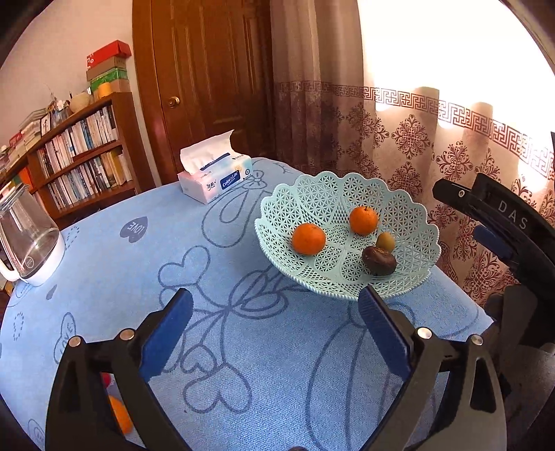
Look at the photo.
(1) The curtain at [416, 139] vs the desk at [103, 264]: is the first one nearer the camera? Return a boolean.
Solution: False
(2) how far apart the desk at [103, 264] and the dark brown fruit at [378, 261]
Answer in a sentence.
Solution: My estimate is 39.4 cm.
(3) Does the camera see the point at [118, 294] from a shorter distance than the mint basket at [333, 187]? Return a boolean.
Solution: True
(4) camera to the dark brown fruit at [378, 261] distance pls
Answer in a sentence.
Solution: The depth is 20.7 cm.
